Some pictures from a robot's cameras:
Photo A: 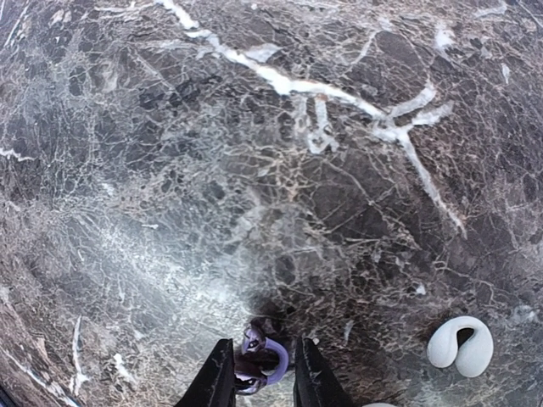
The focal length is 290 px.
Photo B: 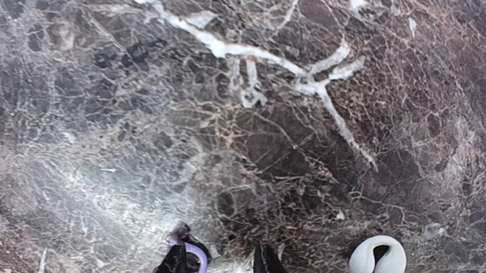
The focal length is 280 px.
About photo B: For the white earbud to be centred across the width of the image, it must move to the left.
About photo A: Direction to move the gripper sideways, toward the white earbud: right.
